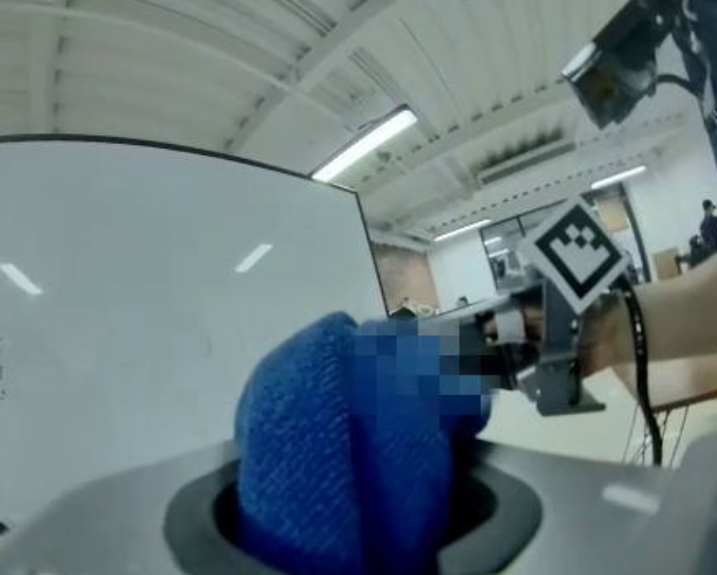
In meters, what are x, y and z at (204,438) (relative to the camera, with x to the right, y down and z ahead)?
(-0.307, 0.299, 0.392)

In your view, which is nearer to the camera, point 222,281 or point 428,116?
point 222,281

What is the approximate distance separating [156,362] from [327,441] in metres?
0.49

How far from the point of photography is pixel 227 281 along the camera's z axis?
0.52 metres

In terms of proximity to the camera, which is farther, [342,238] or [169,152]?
[342,238]

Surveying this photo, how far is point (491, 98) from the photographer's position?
5.840 feet

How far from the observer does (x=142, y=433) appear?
31.2cm

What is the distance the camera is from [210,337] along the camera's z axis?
1.511 ft

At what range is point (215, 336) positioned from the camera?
1.537 feet

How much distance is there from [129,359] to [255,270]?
0.34 metres

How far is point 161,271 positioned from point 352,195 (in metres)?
0.76

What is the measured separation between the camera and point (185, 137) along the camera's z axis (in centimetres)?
142.1

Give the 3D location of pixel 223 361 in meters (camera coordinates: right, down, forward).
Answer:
(-0.284, 0.153, 0.469)

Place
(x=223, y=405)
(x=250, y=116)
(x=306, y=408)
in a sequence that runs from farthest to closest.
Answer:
1. (x=250, y=116)
2. (x=223, y=405)
3. (x=306, y=408)

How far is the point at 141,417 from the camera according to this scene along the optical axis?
0.32 meters

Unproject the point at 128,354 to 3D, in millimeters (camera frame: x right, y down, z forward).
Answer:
(-410, 113, 333)

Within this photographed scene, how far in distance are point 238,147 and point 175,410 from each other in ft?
6.17

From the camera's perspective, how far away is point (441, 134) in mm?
2178

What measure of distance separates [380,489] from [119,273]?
0.54 meters

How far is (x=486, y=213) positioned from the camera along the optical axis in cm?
360.0

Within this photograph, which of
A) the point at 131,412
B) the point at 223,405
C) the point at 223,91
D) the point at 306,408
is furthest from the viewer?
the point at 223,91

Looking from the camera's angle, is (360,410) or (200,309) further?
(200,309)

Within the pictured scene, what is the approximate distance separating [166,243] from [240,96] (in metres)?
1.47
